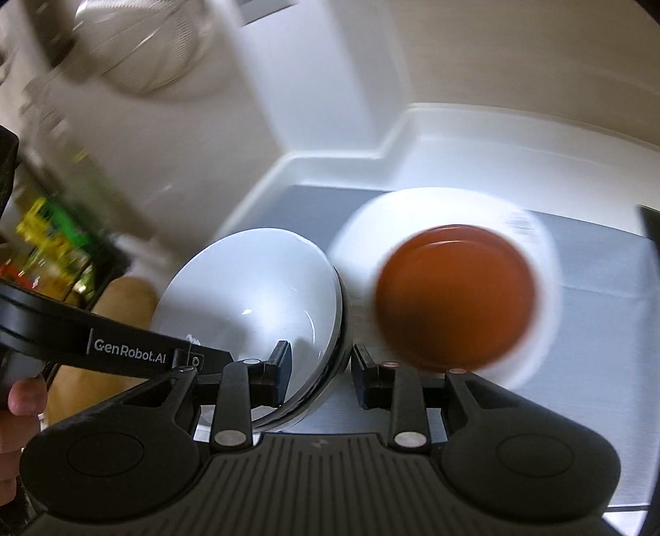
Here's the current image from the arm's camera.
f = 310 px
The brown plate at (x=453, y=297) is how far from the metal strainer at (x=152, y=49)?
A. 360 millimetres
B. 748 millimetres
A

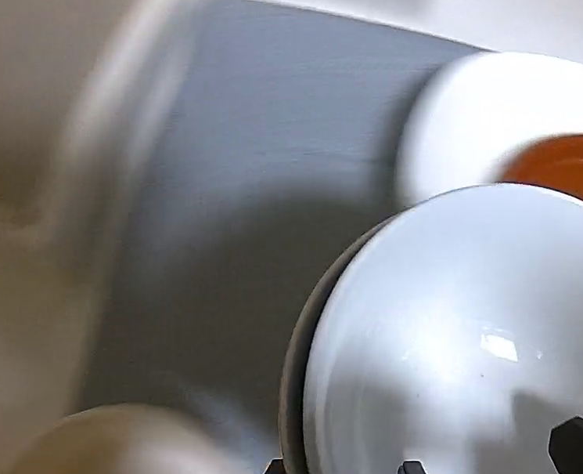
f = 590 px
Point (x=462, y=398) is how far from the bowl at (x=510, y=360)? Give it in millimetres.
18 millimetres.

